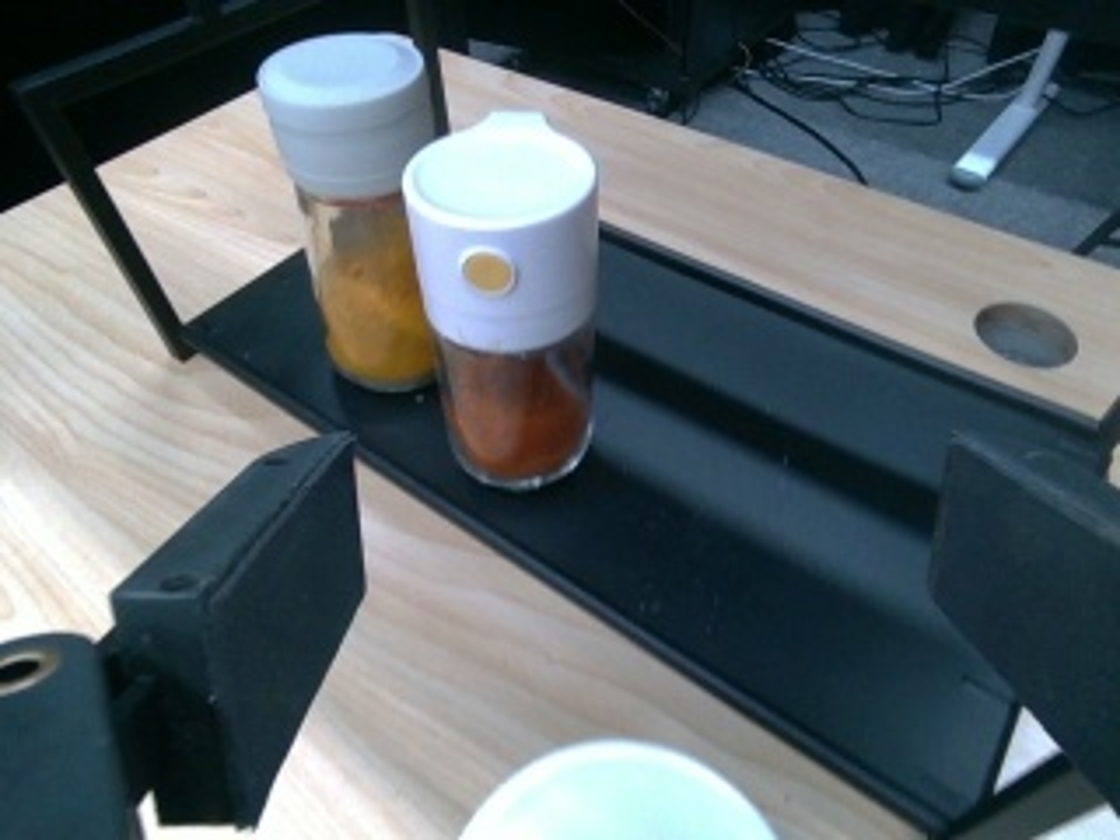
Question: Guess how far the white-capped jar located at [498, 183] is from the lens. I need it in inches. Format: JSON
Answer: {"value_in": 8.9}

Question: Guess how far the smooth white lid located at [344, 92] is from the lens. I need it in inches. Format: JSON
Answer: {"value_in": 9.7}

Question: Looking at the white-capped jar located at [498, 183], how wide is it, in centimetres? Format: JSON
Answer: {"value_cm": 5.4}

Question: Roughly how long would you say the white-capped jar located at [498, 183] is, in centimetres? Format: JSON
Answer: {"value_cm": 13.3}

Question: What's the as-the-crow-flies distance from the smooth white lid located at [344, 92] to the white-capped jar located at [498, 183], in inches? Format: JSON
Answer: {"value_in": 2.6}

